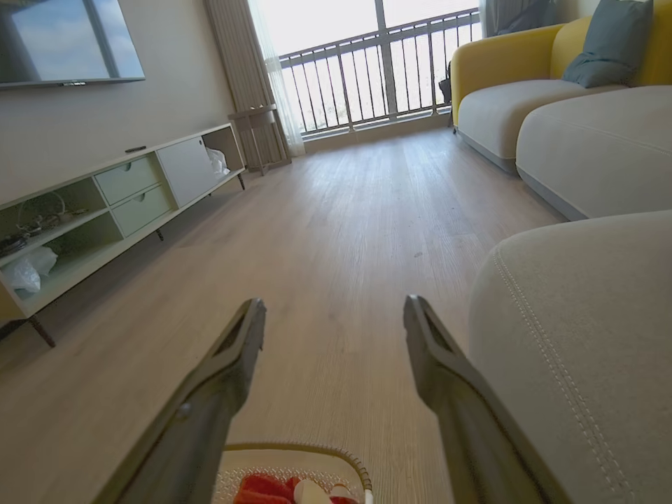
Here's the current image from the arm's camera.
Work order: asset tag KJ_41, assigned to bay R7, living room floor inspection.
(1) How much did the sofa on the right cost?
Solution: Can't tell; the photo doesn't show its price.
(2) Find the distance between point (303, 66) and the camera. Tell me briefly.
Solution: 3.2 m or so.
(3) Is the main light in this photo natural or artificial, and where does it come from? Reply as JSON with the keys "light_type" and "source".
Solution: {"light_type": "natural", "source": "the large window at the far end of the room"}
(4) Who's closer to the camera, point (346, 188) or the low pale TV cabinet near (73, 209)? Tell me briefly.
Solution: The low pale TV cabinet near (73, 209).
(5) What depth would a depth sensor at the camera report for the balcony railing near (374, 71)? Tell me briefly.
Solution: 3.2 m or so.
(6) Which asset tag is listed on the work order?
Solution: KJ_41
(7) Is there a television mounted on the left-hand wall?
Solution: Yes, there is.
